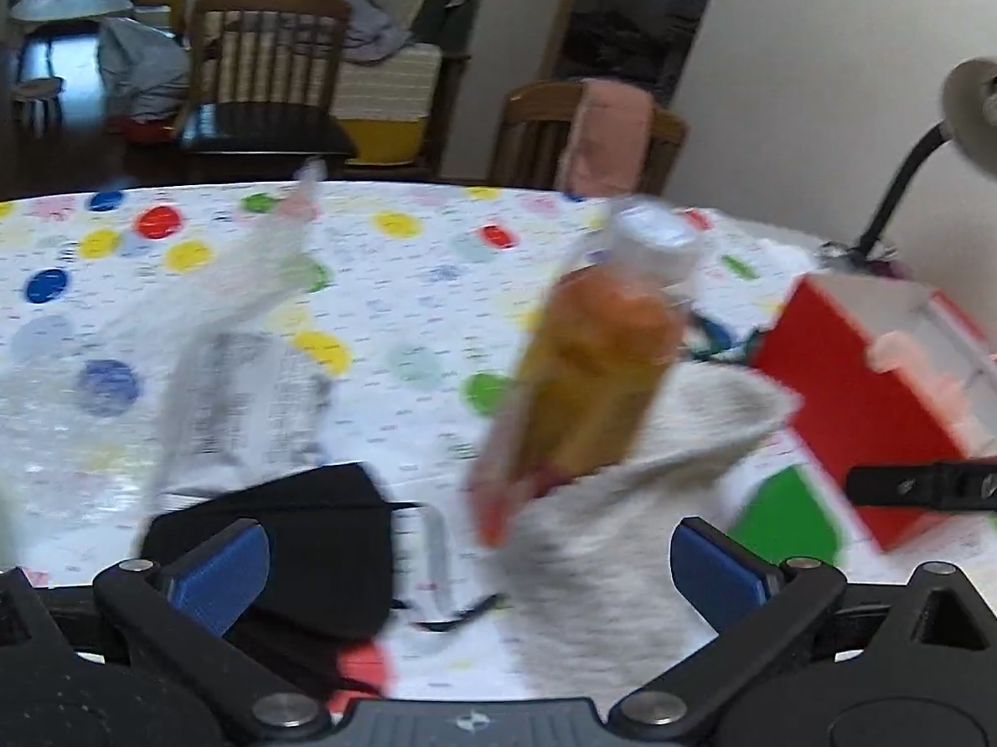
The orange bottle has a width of 5.6 centimetres.
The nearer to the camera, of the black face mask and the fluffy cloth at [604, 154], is the black face mask.
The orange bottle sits 23.7 centimetres from the camera.
